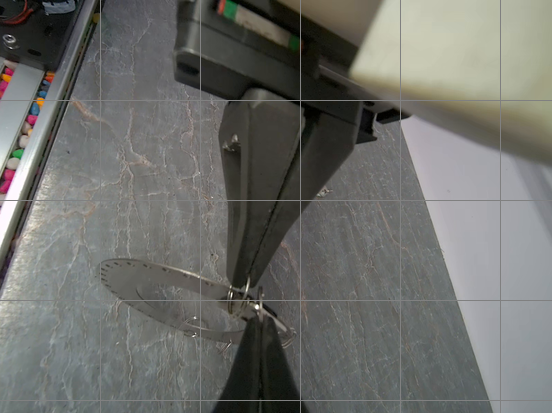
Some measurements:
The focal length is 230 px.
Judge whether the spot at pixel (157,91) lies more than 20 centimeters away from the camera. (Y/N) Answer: Y
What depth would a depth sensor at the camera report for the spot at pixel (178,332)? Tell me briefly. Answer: 22.4 centimeters.
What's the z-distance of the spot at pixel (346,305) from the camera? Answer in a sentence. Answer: It's roughly 35.4 centimeters from the lens.
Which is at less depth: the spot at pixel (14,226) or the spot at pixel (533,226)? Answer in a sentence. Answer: The spot at pixel (14,226) sits closer.
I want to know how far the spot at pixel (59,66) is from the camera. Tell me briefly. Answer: 24.0 centimeters.
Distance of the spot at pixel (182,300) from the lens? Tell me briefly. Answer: 23.4 centimeters or so.
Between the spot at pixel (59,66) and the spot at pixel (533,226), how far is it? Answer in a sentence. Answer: I get 78.7 centimeters.
